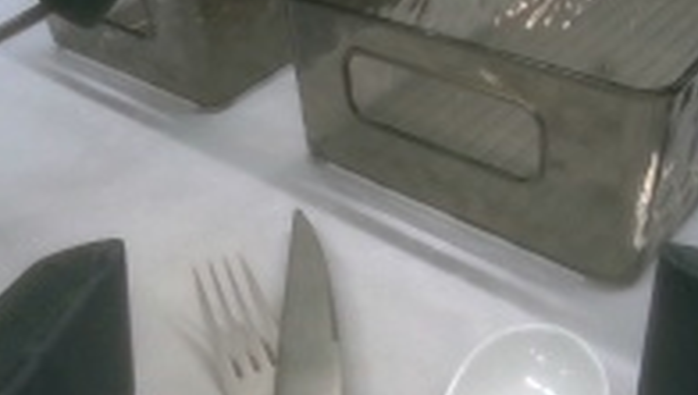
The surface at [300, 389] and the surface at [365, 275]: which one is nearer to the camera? surface at [300, 389]
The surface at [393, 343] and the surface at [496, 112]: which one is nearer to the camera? surface at [393, 343]
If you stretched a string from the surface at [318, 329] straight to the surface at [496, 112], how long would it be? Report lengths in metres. 0.15
